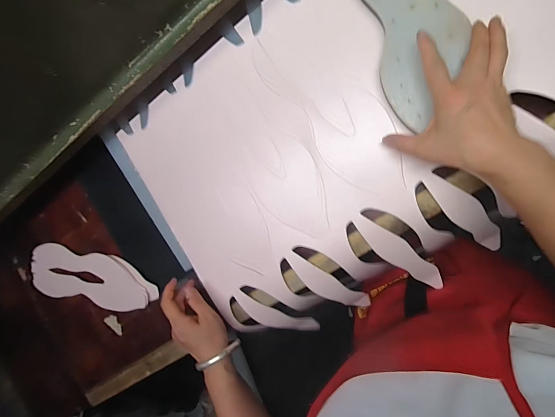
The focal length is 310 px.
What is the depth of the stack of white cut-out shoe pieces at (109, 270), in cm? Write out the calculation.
Edge pixels: (30, 265), (158, 292)
Actual span ≈ 24.6 cm
Span in the image = sqrt((158 - 30)^2 + (292 - 265)^2) = 131 px
Distance from the camera = focal length * actual span / span in the image = 310 * 24.6 / 131 = 58.2 cm
